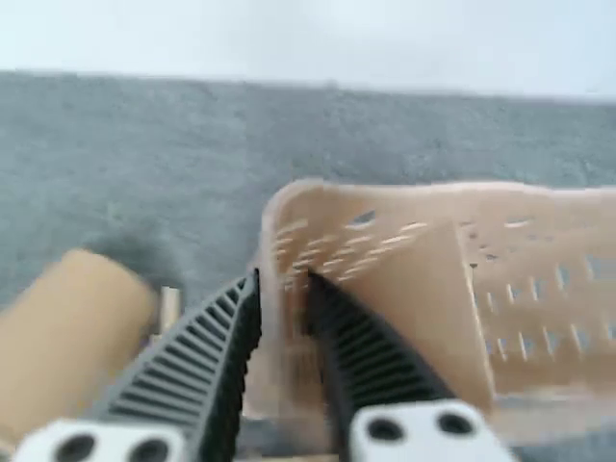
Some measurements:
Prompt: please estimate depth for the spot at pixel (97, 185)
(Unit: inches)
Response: About 11.1 inches from the camera.

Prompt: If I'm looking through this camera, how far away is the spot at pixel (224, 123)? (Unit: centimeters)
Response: It's 31.9 centimeters away.

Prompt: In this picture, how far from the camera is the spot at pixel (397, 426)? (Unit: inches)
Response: It's 3.0 inches away.

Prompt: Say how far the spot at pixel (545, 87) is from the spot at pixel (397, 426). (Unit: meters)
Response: Straight line: 0.397 meters.

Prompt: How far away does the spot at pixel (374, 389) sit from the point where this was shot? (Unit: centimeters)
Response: About 8.9 centimeters from the camera.

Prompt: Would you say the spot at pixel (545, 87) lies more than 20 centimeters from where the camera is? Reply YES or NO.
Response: YES

